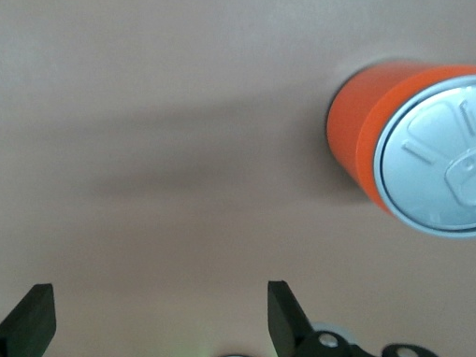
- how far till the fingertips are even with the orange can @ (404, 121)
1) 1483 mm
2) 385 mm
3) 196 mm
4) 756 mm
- 3
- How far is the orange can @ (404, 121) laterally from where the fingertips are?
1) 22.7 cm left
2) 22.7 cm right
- 2
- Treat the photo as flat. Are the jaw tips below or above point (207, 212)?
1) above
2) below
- 2
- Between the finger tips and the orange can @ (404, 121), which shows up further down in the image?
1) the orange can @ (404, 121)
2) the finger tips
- 2
